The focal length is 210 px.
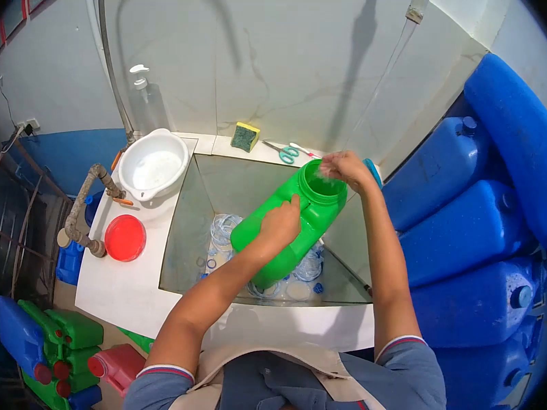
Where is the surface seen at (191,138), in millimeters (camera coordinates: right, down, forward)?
(-268, -219, 631)

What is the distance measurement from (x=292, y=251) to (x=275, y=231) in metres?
0.112

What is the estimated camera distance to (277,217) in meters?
0.400

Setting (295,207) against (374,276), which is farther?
(295,207)

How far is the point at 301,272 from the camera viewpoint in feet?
2.924

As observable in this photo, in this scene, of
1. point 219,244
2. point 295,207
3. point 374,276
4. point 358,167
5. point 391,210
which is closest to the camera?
point 374,276

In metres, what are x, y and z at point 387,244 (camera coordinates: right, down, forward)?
(0.202, 0.069, 0.330)

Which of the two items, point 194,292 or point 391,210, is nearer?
point 194,292

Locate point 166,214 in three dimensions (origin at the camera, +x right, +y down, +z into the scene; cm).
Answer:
(-28.3, 2.6, 50.6)

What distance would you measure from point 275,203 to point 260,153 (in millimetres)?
194

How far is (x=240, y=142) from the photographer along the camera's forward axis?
62.1 centimetres

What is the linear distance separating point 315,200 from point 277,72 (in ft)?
1.083

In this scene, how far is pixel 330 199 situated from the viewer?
1.619ft

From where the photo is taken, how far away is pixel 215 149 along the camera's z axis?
62.5cm

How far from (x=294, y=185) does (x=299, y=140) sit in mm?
223

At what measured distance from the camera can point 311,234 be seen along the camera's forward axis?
50.9 cm

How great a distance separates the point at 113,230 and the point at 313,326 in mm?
554

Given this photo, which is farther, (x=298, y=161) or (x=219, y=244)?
(x=219, y=244)

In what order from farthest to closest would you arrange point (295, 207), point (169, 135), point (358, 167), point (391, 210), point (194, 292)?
point (391, 210) > point (169, 135) > point (295, 207) > point (358, 167) > point (194, 292)

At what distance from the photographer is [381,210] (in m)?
0.348

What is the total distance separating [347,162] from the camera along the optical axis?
1.283 feet

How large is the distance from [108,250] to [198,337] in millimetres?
366

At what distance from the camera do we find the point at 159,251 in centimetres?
46.0
